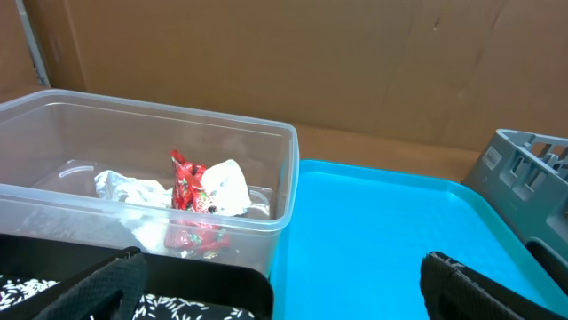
The TCP must translate sideways to align with the red wrapper at (201,238), by 6.2 cm to the left.
Measured along the approach axis, the fingertips are short of the red wrapper at (201,238) by 9.9 cm.
